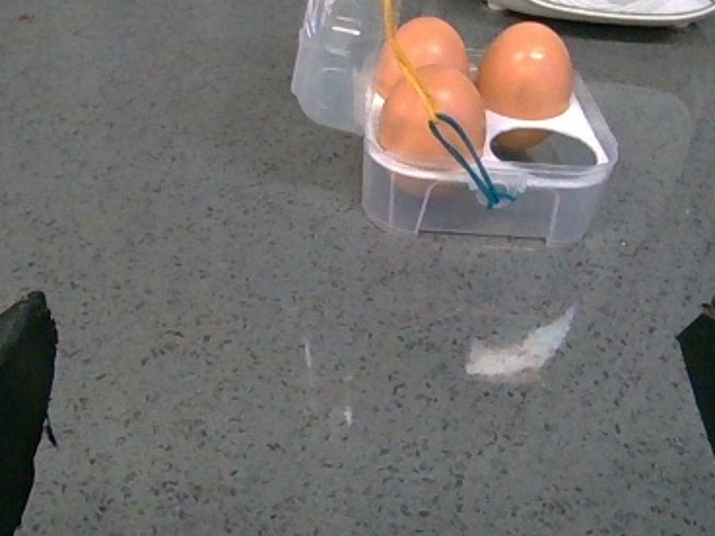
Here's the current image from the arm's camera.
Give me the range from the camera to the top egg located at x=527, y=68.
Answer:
0.333 m
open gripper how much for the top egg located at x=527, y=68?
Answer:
0.040 m
